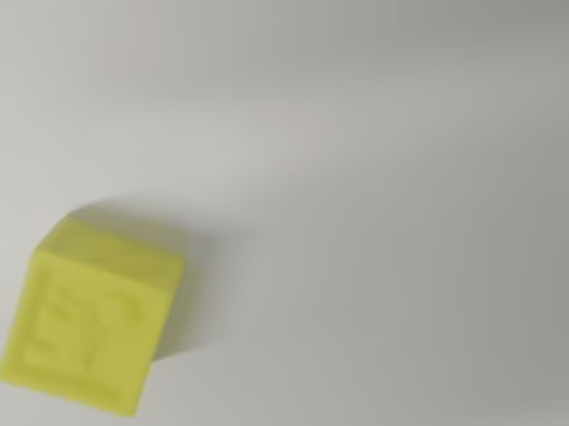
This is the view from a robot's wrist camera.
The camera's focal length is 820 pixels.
Q: Distance of the spot at pixel [122, 192] from the lens? Write numbers in words.
A: Thirty-five centimetres.
Q: i need the depth for the spot at pixel [148, 264]
Write numbers in words.
A: Thirty-three centimetres.
Q: Find the distance between the spot at pixel [335, 130] and the camera. Write numbers in words.
A: Thirty-four centimetres.
Q: Please tell me the depth of the spot at pixel [17, 57] as seen from the camera. Write numbers in words.
A: Thirty-three centimetres.
Q: Quick check: how far is the spot at pixel [480, 223] from the spot at pixel [335, 130]? Write numbers in words.
A: Seven centimetres.
